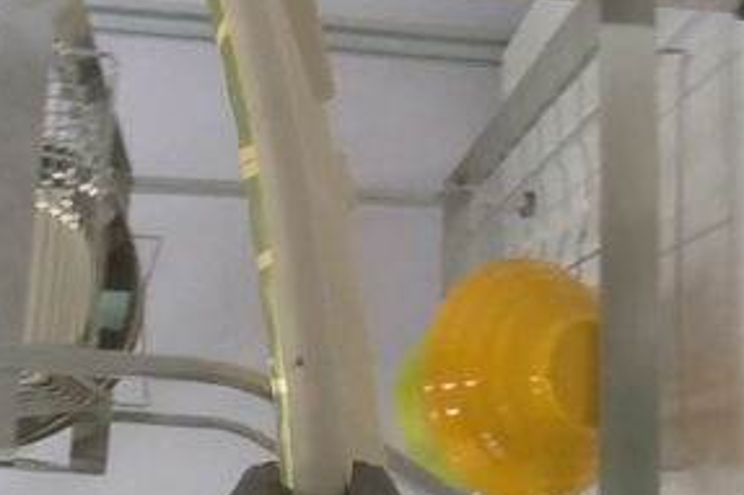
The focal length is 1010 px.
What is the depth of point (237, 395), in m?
0.98
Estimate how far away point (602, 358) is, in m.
0.47
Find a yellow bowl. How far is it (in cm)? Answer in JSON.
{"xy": [514, 377], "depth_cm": 47.1}
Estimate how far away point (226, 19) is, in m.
0.14
